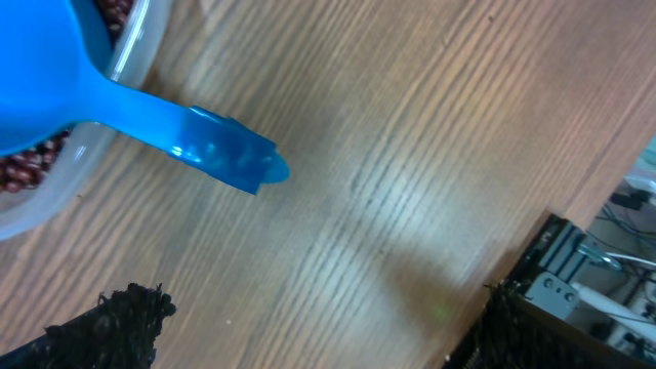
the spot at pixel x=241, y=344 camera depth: 10.4 inches
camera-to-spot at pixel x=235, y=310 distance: 10.0 inches
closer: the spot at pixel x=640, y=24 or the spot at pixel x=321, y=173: the spot at pixel x=321, y=173
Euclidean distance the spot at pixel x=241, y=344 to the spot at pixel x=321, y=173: 5.9 inches
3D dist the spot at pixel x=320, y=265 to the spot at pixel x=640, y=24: 14.1 inches
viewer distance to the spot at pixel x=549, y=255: 12.5 inches
